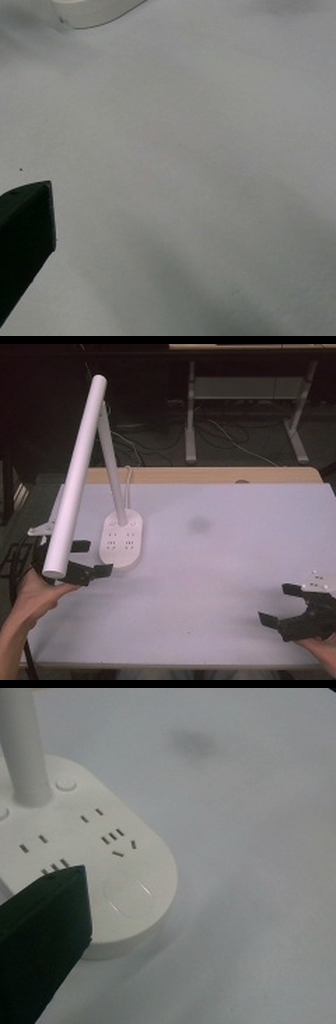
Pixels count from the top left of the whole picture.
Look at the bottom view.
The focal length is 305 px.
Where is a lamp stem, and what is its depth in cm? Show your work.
Pixel: (16, 744)
Opposite edges: (1, 750), (39, 739)
Apparent size = sqrt((39 - 1)**2 + (750 - 739)**2) = 40 px
True size ~ 2.4 cm
Distance = focal length * true size / apparent size = 305 * 2.4 / 40 = 18.3 cm
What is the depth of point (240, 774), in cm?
35.0
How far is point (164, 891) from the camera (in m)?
0.20
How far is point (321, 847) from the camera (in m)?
0.31
